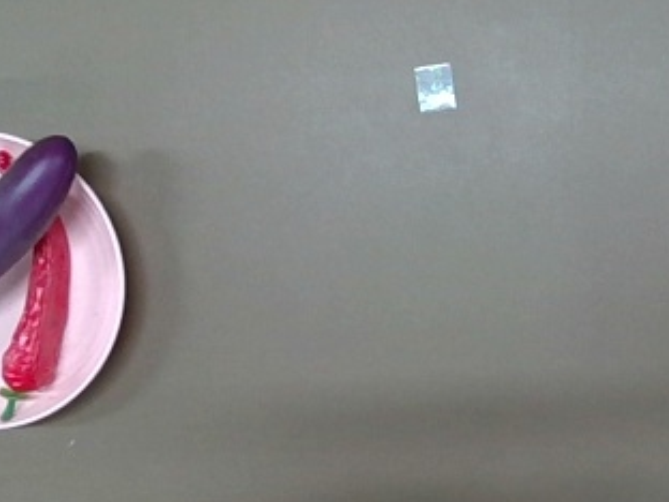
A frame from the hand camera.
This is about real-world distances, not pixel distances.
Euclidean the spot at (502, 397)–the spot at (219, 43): 0.30 m.
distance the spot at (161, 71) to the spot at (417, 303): 0.23 m.
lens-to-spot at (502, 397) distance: 0.54 m.
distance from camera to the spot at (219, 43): 0.57 m.
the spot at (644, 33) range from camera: 0.52 m.
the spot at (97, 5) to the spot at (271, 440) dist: 0.32 m.
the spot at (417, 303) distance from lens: 0.55 m.
